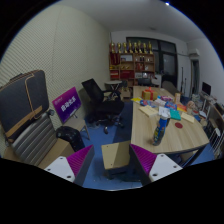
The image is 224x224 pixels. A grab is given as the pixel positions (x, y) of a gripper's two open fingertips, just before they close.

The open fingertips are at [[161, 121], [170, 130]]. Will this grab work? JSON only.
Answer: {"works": false, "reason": "finger_hits_object"}

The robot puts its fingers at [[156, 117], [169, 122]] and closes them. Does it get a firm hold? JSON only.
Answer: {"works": true}

